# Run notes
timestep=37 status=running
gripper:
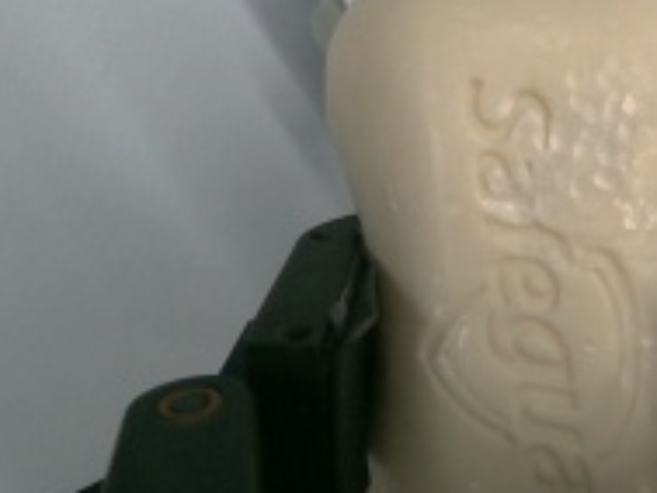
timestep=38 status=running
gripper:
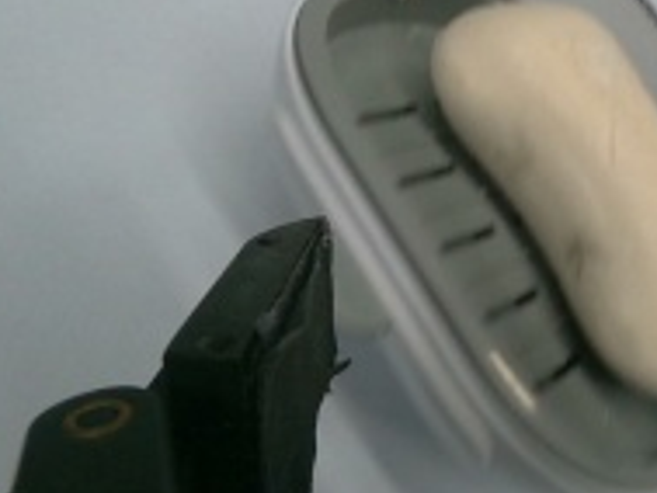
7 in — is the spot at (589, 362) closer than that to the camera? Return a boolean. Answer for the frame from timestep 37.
True
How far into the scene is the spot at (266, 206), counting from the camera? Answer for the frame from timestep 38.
7.9 in
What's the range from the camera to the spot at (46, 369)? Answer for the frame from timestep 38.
7.5 in
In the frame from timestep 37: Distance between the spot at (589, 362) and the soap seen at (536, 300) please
0.3 in
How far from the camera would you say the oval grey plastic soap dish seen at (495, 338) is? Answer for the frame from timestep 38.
5.9 in
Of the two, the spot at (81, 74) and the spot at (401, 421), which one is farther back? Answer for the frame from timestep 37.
The spot at (81, 74)
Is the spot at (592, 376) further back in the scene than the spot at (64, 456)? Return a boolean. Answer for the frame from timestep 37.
False
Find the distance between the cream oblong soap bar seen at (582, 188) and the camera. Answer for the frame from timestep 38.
6.0 in
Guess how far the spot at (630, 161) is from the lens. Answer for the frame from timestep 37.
3.0 in
